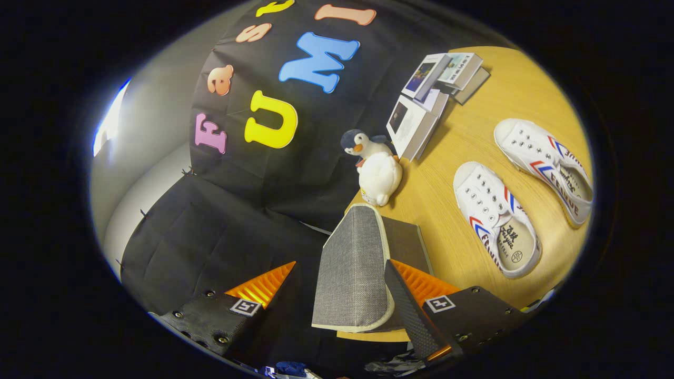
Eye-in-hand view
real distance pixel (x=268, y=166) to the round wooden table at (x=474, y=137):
0.963 metres
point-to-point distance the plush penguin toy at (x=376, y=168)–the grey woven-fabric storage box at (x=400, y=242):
0.291 metres
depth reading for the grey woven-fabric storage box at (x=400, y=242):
0.294 metres
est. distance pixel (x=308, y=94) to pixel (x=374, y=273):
0.813 metres
